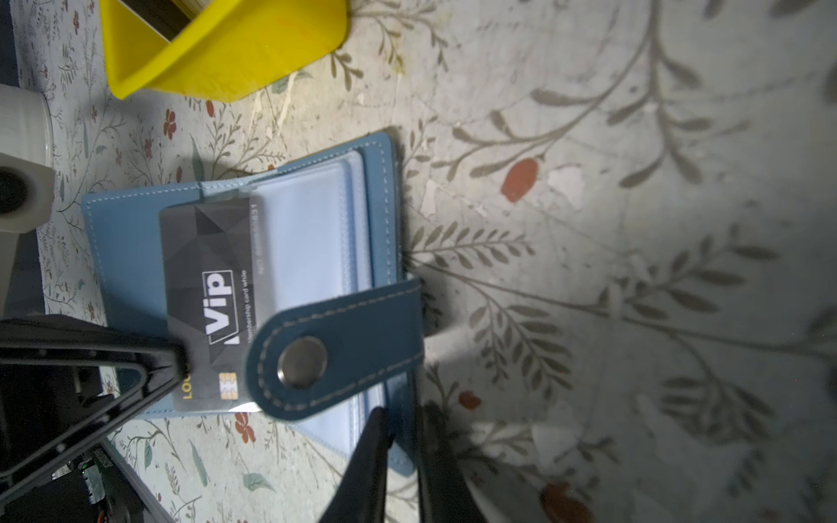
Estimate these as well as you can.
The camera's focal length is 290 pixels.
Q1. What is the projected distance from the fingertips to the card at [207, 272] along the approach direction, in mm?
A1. 41 millimetres

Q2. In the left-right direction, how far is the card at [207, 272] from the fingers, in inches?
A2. Left by 3 inches

